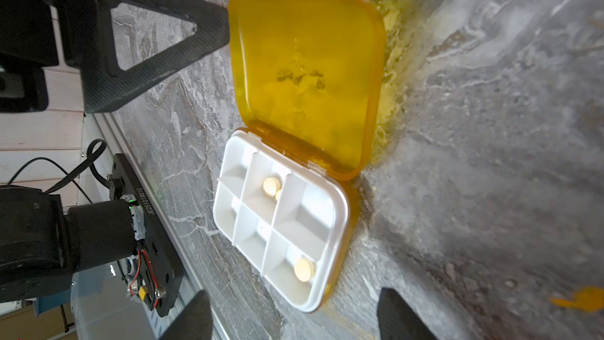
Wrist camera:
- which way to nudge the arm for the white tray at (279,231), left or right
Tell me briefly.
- For the white tray, it's left.
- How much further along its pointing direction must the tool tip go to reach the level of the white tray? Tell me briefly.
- 4.7cm forward.
